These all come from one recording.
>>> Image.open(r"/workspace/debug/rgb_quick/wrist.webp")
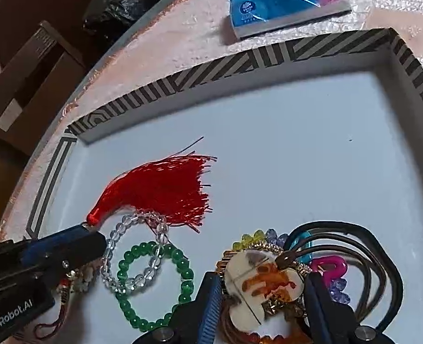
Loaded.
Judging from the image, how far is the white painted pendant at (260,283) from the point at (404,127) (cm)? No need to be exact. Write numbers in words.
thirteen centimetres
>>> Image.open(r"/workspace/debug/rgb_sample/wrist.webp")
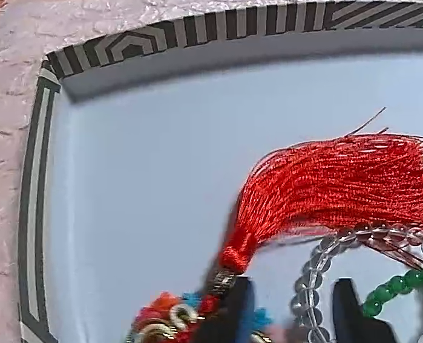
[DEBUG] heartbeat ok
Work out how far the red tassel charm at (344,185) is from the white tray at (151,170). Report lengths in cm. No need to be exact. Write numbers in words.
nine centimetres
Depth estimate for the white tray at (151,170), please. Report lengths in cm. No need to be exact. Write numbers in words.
seventeen centimetres
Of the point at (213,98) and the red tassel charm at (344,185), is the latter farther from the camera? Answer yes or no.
no
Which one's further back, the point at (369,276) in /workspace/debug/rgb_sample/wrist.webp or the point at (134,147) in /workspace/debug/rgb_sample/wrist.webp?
the point at (134,147) in /workspace/debug/rgb_sample/wrist.webp
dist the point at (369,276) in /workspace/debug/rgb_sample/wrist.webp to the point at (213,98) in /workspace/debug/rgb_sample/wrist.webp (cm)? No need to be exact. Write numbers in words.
eleven centimetres
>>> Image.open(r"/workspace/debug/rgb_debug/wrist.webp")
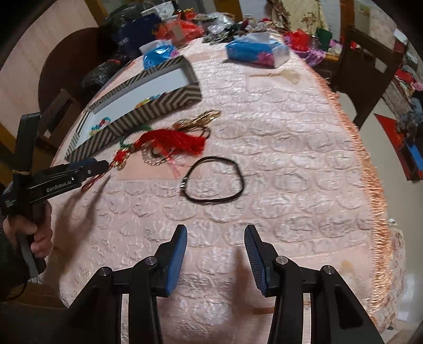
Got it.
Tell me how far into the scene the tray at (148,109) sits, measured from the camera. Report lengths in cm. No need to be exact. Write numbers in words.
twenty-three centimetres
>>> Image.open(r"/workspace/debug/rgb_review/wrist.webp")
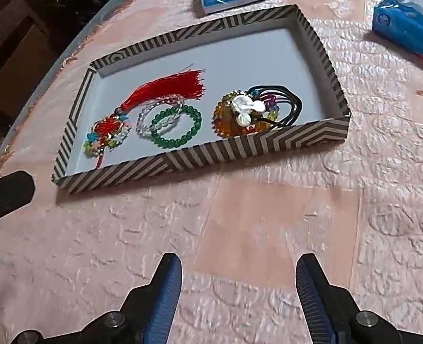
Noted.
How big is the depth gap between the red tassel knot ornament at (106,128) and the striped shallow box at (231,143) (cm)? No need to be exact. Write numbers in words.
eleven centimetres
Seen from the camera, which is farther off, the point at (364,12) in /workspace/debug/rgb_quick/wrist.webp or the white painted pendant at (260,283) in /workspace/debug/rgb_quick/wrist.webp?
the point at (364,12) in /workspace/debug/rgb_quick/wrist.webp
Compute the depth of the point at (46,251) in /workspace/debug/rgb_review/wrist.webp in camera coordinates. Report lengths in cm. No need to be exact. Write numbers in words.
thirty-one centimetres
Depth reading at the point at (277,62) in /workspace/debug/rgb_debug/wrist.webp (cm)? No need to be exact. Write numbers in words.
twenty-six centimetres
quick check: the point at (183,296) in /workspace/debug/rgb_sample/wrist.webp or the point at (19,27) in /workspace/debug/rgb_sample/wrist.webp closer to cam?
the point at (183,296) in /workspace/debug/rgb_sample/wrist.webp
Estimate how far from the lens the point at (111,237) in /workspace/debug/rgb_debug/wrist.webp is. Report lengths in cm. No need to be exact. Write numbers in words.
eighteen centimetres
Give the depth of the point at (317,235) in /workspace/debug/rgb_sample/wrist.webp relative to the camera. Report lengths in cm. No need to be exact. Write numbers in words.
fifteen centimetres
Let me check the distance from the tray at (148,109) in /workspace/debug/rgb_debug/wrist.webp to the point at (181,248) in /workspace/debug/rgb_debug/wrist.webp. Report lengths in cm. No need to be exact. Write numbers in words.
twenty-three centimetres
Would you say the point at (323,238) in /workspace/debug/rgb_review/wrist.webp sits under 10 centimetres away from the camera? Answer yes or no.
no
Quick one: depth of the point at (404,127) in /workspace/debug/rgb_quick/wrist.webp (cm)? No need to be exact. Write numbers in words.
fourteen centimetres
